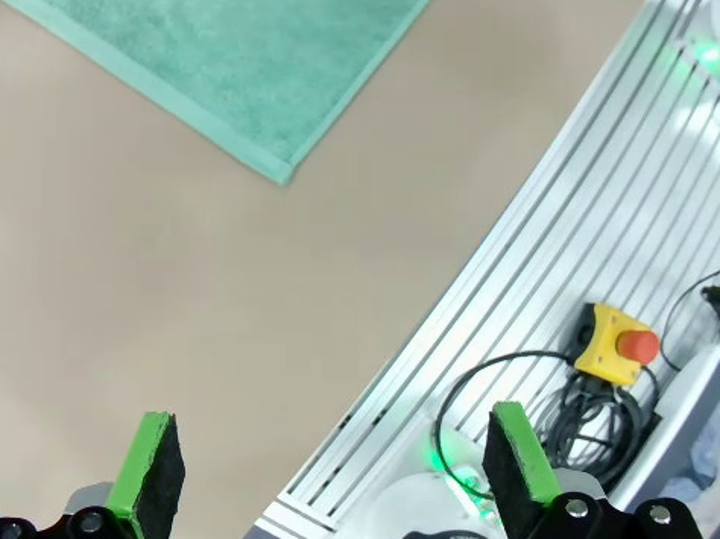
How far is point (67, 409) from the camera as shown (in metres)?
0.429

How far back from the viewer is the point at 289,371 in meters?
0.453

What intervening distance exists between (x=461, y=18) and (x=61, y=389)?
471 mm

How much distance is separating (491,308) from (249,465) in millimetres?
323

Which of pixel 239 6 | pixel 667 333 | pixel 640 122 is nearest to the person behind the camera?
pixel 239 6

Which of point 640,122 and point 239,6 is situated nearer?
point 239,6

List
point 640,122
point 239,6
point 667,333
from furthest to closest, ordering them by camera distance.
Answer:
point 667,333, point 640,122, point 239,6

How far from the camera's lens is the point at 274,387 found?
0.453 meters

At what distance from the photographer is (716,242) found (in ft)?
2.173

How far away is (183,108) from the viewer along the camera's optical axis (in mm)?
410

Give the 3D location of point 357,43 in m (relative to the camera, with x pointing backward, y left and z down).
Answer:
(-0.423, 0.001, -0.184)

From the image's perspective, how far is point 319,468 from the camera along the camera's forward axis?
622mm

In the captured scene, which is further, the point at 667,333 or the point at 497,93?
the point at 667,333

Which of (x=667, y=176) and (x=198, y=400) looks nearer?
(x=198, y=400)

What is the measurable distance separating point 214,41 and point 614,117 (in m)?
0.477

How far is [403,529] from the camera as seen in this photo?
549mm

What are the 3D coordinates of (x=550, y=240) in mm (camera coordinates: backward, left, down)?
(-622, -224, -34)

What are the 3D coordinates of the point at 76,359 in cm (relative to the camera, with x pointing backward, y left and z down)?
(-42.4, 24.1, 7.7)

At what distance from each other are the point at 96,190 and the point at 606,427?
0.663 m

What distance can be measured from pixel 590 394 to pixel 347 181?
40.5 centimetres

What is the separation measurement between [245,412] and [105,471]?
14.7 cm

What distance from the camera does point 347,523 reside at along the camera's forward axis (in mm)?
635

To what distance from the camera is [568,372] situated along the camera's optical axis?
0.646 metres
